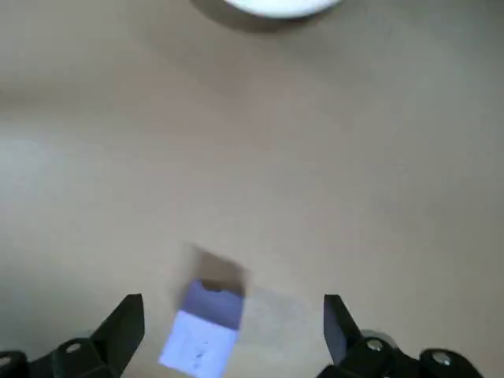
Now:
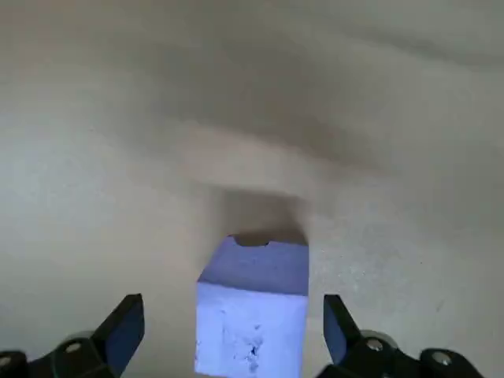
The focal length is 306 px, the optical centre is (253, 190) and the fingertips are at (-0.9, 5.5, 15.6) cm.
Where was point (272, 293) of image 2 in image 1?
[218, 324]
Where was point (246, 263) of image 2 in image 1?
[206, 301]
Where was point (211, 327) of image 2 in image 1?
[179, 337]
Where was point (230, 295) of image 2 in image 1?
[194, 321]
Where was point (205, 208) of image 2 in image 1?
[185, 259]
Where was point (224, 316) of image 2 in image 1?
[188, 332]
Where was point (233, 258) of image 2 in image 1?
[199, 297]
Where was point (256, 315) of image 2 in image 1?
[206, 336]
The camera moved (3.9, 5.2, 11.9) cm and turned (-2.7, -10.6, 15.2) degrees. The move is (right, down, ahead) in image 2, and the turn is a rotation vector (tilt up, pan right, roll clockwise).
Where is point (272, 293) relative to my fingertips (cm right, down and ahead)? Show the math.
In image 1: (218, 324)
Lens distortion: small
Corrected for the turn = (218, 324) rotated by (2.7, 10.6, -15.2) degrees = (308, 305)
Disparity in x = 308 - 272 = 36 px
Pixels from centre = 308 - 253 = 55 px
Depth = (focal length * move right - pixels from centre * move ahead) / disparity = (306 * 3.9 - 55 * 11.9) / 36 = (1193.4 - 654.5) / 36 = 538.9 / 36 = 15.0 cm
Right of the camera = (x - centre x) * depth / focal length = (272 - 253) * 15.0 / 306 = 0.9 cm
Down from the camera = (y - centre y) * depth / focal length = (293 - 190) * 15.0 / 306 = 5.0 cm
Offset = (right, down, depth) - fingertips = (0.9, 5.0, 15.0) - (-0.9, 5.5, 15.6) = (1.8, -0.5, -0.6) cm
If I closed now, would that point be between the fingertips? yes
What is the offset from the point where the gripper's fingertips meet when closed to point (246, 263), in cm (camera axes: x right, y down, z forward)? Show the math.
In image 1: (206, 301)
Lens distortion: small
Corrected for the turn = (206, 301) rotated by (2.7, 10.6, -15.2) degrees = (291, 286)
Disparity in x = 291 - 246 = 45 px
Pixels from centre = 291 - 253 = 38 px
Depth = (focal length * move right - pixels from centre * move ahead) / disparity = (306 * 3.9 - 38 * 11.9) / 45 = (1193.4 - 452.2) / 45 = 741.2 / 45 = 16.5 cm
Right of the camera = (x - centre x) * depth / focal length = (246 - 253) * 16.5 / 306 = -0.4 cm
Down from the camera = (y - centre y) * depth / focal length = (263 - 190) * 16.5 / 306 = 3.9 cm
Offset = (right, down, depth) - fingertips = (-0.4, 3.9, 16.5) - (-0.9, 5.5, 15.6) = (0.5, -1.6, 0.9) cm
If I closed now, would that point be between the fingertips? maybe
